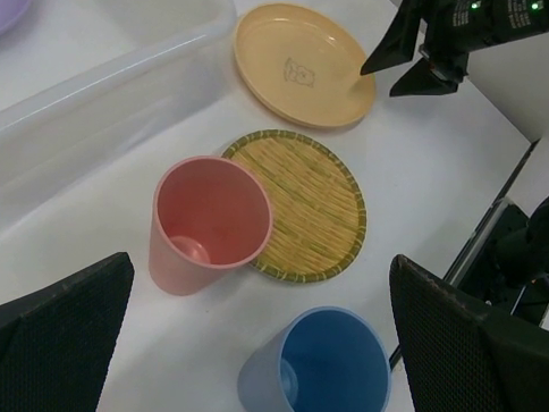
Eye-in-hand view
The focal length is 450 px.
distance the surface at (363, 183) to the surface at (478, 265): 174 mm
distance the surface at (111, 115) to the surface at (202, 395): 266 mm
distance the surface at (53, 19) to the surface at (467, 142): 568 mm
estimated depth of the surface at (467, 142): 664 mm
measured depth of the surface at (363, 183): 549 mm
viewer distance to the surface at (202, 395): 375 mm
